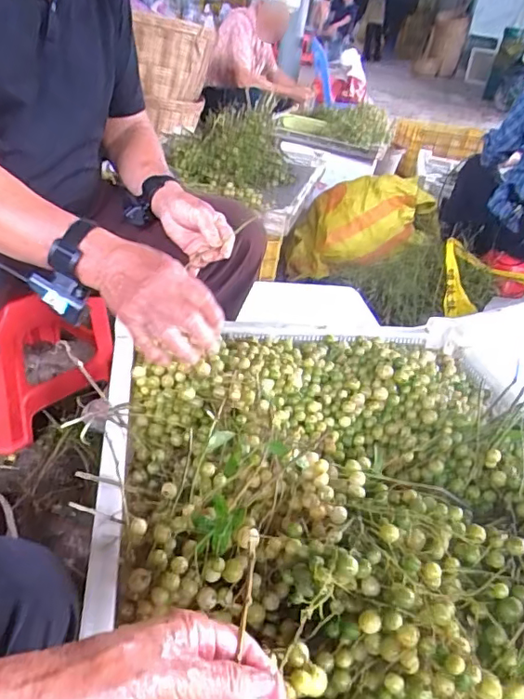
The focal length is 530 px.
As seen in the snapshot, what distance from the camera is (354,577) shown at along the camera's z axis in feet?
1.42

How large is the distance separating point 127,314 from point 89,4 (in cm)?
53.4

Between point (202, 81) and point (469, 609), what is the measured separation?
2.30 meters

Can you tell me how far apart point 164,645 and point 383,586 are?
211 millimetres

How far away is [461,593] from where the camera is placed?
44.0 centimetres

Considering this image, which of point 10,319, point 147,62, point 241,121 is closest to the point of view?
point 10,319

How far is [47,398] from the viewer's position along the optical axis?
1.04m

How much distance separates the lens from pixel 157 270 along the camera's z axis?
561mm

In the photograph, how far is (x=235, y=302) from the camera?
98.1 centimetres

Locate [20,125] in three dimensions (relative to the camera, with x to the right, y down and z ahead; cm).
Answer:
(-33.4, -30.9, 73.6)

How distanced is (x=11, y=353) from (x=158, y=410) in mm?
461

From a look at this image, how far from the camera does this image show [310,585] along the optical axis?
42.0cm

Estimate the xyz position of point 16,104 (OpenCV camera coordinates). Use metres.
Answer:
(-0.332, -0.331, 0.718)

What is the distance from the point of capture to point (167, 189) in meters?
0.86

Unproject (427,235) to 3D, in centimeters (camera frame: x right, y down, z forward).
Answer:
(57.8, -39.6, 185.0)

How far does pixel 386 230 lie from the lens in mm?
1764

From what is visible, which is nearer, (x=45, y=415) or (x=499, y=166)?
(x=45, y=415)

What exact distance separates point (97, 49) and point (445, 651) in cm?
90.8

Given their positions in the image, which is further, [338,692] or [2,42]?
[2,42]

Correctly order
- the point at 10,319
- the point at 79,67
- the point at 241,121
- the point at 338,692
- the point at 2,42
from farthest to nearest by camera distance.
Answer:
the point at 241,121 > the point at 10,319 > the point at 79,67 > the point at 2,42 > the point at 338,692

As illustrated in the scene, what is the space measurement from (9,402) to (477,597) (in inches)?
33.60

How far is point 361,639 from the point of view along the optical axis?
403 millimetres

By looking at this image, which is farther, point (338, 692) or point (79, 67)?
point (79, 67)
